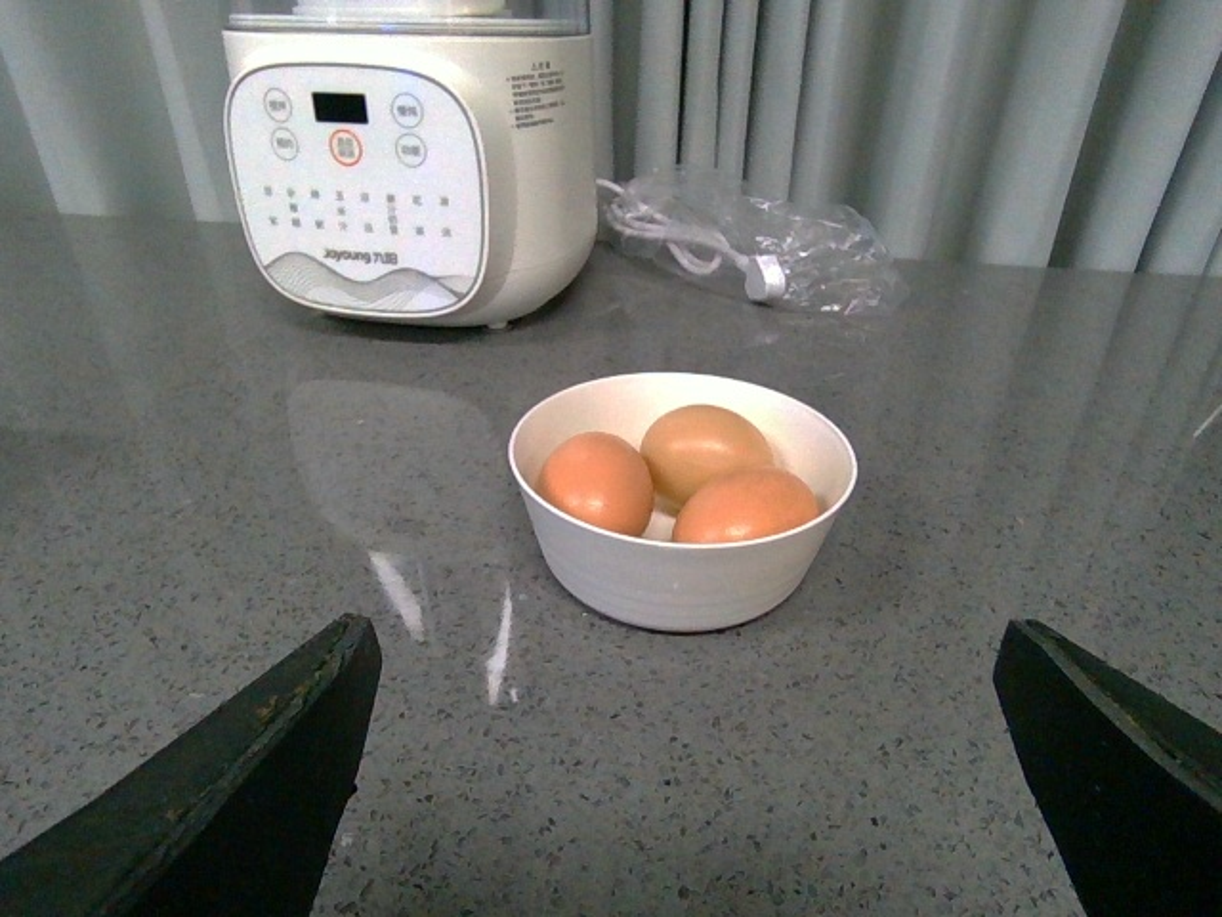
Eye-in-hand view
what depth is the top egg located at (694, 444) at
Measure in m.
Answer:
The camera is 0.279 m from the top egg located at (694, 444).
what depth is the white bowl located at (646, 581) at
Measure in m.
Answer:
The camera is 0.228 m from the white bowl located at (646, 581).
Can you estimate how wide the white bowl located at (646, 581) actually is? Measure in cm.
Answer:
Close to 10.4 cm.
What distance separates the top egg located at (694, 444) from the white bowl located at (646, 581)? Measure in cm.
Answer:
~6.9 cm
